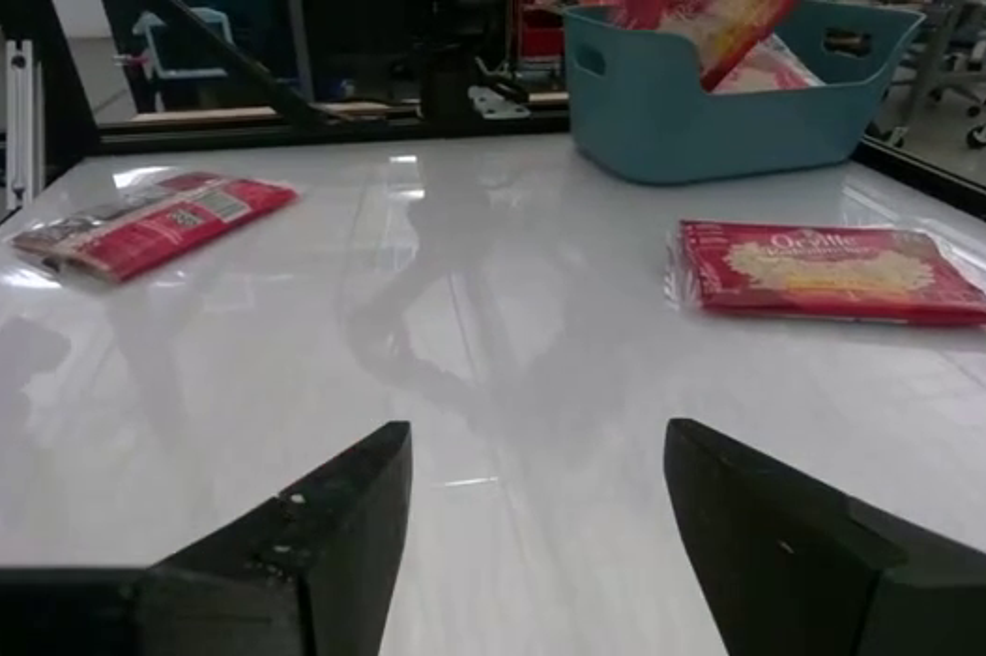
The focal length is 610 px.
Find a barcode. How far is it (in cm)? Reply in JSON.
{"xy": [216, 199], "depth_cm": 44.1}
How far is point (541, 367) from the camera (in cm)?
29.7
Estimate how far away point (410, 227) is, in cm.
43.4
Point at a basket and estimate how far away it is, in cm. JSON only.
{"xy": [668, 133], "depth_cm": 46.4}
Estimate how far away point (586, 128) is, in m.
0.53
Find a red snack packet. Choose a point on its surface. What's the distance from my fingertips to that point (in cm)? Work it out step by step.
Where the fingertips would meet: pixel (537, 442), depth ≈ 10.9 cm
Red snack packet: pixel (809, 271), depth ≈ 34.8 cm
Forward = object depth − fingertip depth = 34.8 − 10.9 = 23.9 cm
Right of the fingertips ≈ 18.1 cm
Down from the fingertips ≈ -5.8 cm
Straight-line distance = √(forward² + right² + down²) = √(23.9² + 18.1² + (-5.8)²) = 30.5 cm
